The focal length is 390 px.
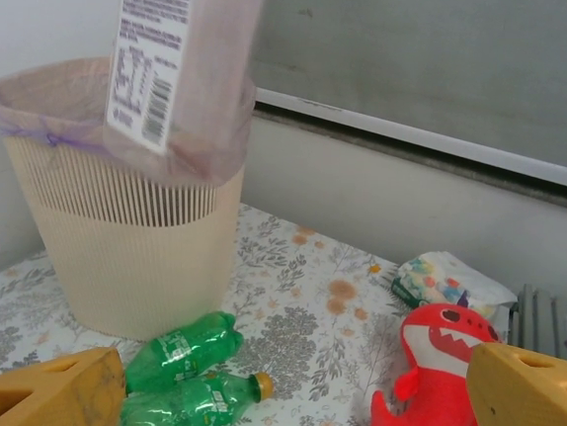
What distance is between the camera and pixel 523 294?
691 millimetres

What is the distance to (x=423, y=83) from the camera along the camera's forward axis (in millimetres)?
661

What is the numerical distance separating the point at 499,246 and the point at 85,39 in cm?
81.8

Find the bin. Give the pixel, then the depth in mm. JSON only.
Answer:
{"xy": [123, 250], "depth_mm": 403}

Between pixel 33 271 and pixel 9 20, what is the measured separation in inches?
14.03

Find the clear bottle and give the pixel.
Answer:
[187, 71]

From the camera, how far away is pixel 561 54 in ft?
1.82

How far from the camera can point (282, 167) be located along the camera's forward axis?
35.50 inches

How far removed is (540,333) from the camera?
59.3 centimetres

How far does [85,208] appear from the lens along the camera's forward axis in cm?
37.8

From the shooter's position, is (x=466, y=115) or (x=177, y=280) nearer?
(x=177, y=280)

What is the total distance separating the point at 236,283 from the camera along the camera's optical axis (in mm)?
616

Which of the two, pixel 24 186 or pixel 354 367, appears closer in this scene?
pixel 24 186

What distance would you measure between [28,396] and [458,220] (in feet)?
2.58

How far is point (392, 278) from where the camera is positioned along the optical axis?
26.30 inches

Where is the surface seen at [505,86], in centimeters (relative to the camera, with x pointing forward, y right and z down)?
(60.5, 34.8, -19.8)

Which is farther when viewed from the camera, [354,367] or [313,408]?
[354,367]

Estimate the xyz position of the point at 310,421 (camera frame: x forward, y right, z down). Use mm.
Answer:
(437, 31, 238)

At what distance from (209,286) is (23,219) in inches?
15.28
